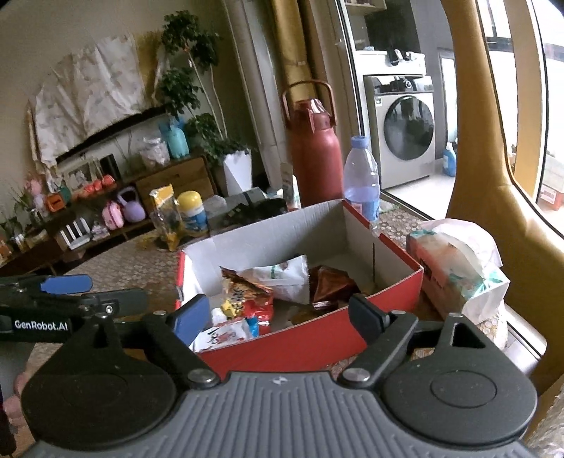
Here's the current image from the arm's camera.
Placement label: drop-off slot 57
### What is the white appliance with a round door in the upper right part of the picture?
A front-loading washing machine

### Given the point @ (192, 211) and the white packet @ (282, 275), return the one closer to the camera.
the white packet

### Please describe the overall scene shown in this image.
The photograph shows an indoor room viewed from behind a black gripper, with an open box of assorted packets on the surface ahead. Various containers and a plastic bottle stand behind the box, and shelves with small items and a leafy plant appear on the left. A washing machine is visible through an opening on the right.

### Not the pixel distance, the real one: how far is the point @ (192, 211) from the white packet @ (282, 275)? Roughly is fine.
33 cm

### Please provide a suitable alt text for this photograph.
A black robotic gripper faces an open red and white box of packets in a cluttered home interior.

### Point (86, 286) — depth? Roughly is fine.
20 cm

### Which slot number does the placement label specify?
Slot 57

